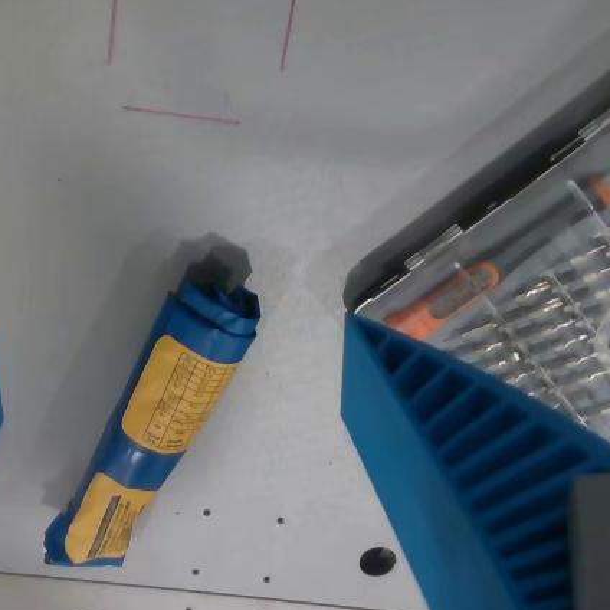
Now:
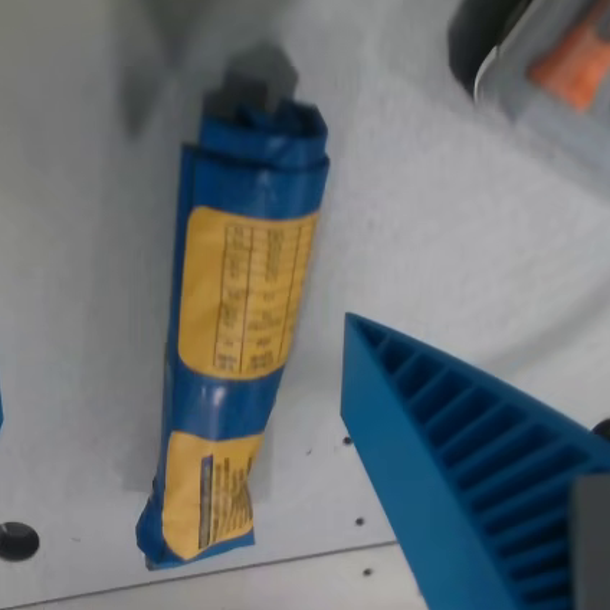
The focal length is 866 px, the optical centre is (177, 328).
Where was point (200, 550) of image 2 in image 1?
[87, 559]
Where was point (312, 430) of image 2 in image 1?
[186, 498]
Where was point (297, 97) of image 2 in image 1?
[246, 285]
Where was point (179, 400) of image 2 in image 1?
[110, 452]
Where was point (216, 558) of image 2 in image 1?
[92, 569]
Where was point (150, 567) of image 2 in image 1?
[47, 561]
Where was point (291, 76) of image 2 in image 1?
[247, 270]
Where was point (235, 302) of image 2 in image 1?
[170, 402]
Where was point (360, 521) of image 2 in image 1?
[195, 572]
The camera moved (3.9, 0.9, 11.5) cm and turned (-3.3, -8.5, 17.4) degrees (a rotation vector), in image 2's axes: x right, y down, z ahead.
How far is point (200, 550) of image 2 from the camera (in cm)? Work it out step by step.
In image 1: (87, 559)
Lens distortion: small
Corrected for the turn = (87, 559) rotated by (3.3, 8.5, -17.4) degrees = (279, 504)
Disparity in x = 279 - 200 = 79 px
Pixels from centre = 279 - 177 = 102 px
Depth = (focal length × move right - pixels from centre × move ahead) / disparity = (866 × 3.9 - 102 × 11.5) / 79 = (3377.4 - 1173) / 79 = 2204.4 / 79 = 27.9 cm
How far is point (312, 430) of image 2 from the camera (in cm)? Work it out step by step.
In image 1: (186, 498)
Lens distortion: small
Corrected for the turn = (186, 498) rotated by (3.3, 8.5, -17.4) degrees = (357, 420)
Disparity in x = 357 - 312 = 45 px
Pixels from centre = 357 - 177 = 180 px
Depth = (focal length × move right - pixels from centre × move ahead) / disparity = (866 × 3.9 - 180 × 11.5) / 45 = (3377.4 - 2070) / 45 = 1307.4 / 45 = 29.1 cm
